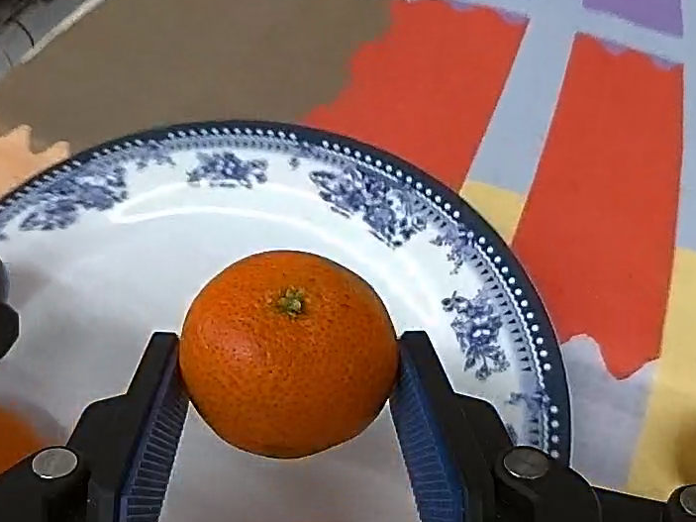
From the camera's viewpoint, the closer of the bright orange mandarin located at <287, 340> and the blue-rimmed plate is the bright orange mandarin.
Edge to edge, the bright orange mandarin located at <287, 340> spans 3.9 cm.
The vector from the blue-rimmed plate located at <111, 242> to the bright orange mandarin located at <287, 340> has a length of 12.9 cm.
